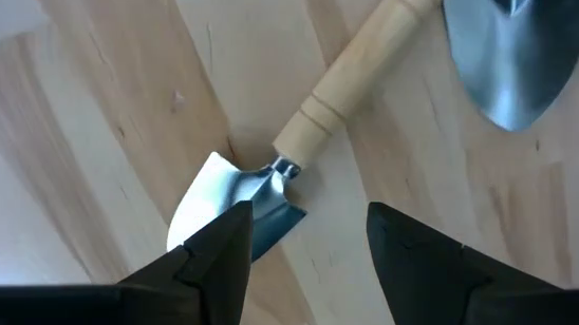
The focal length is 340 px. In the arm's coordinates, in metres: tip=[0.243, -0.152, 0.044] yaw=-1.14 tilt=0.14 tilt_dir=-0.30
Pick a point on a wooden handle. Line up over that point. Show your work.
Wooden handle: pixel (362, 73)
Going straight down, the gripper lands at: (296, 180)
Offset right in the image ≈ 0.020 m
Offset up in the image ≈ 0.044 m
Image right, in the arm's axes = (cos(yaw), sin(yaw)) = (cos(-1.14), sin(-1.14)) = (0.418, -0.909)
Image up, in the arm's axes = (-sin(yaw), cos(yaw)) = (0.909, 0.418)
Move = offset right · image right + offset up · image up = 0.020 · (0.418, -0.909) + 0.044 · (0.909, 0.418) = (0.048, 0.000) m
New position = tip + move = (0.243, -0.152) + (0.048, 0.000) = (0.291, -0.152) m
Length of the move = √(0.048² + 0.000²) = 0.048 m
Lined up before the move (within 0.02 m)? 0.048 ≥ 0.02, so no
